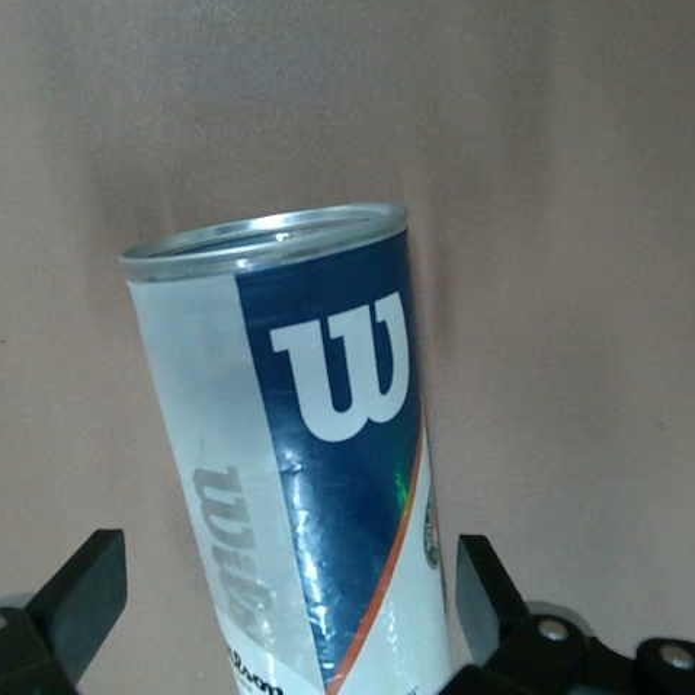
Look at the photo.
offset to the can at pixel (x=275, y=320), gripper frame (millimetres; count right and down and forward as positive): [-1, -73, -39]
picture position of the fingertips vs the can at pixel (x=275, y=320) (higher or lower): lower
